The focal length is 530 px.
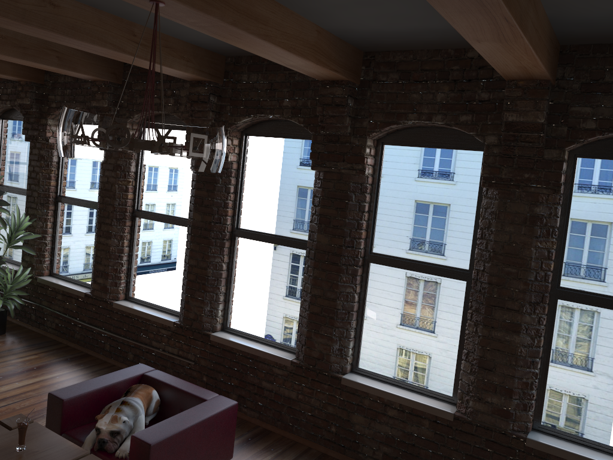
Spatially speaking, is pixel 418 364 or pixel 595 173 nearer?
pixel 595 173

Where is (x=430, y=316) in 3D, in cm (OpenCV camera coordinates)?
(99, 89, 425)

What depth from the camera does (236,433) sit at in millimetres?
4701

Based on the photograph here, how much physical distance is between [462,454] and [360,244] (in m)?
1.76

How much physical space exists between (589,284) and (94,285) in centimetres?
510

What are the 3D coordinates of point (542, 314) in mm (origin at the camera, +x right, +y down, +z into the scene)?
(1657, 766, 3721)

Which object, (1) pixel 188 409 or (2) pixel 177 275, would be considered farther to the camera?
(2) pixel 177 275

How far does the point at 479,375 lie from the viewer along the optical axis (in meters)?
3.88

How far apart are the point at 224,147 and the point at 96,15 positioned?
1981mm

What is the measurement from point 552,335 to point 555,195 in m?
1.00

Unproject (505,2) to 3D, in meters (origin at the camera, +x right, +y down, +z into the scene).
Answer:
(0.82, -0.83, 2.17)

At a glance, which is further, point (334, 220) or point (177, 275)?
point (177, 275)

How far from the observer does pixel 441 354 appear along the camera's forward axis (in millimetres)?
4200

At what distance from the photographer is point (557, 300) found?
3754mm

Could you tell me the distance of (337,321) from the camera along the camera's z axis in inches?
177

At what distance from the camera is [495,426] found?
12.6ft

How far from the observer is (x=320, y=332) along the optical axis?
459 centimetres

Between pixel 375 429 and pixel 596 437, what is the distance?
1593 mm

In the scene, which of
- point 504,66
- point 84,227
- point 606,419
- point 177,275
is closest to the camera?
point 504,66

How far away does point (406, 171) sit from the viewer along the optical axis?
4.38 meters

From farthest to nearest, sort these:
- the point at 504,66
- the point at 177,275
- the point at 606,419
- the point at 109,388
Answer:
1. the point at 177,275
2. the point at 109,388
3. the point at 606,419
4. the point at 504,66

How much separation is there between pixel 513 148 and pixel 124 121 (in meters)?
2.62

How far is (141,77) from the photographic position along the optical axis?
5.71m
